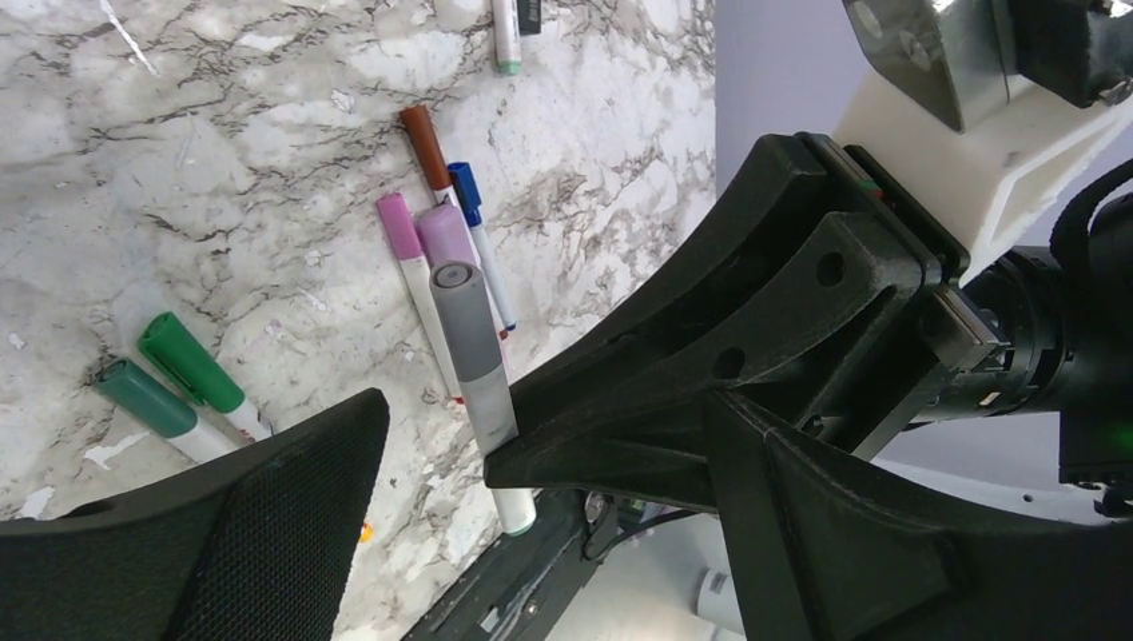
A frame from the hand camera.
Q: Which vertical edge of the picture, right or left, is nearest to the green cap at (171, 347)?
A: Left
Q: Measured horizontally, which side edge of the photo is a longer distance from the green cap at (171, 347): left or right?
A: Right
Q: If you rotated this photo by 180 degrees, would the green cap at (171, 347) be the higher of the two, compared with the blue cap at (461, 176)?
A: Yes
